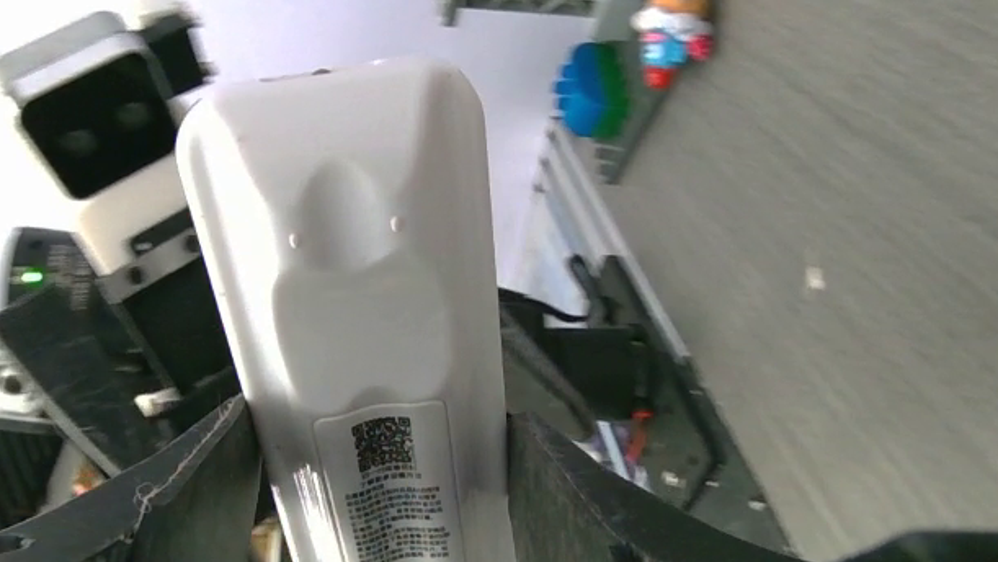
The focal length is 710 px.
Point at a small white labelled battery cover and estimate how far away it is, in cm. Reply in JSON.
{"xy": [330, 160], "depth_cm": 10.9}
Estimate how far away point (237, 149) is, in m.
0.11
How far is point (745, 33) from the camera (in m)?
0.37
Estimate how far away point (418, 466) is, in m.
0.13
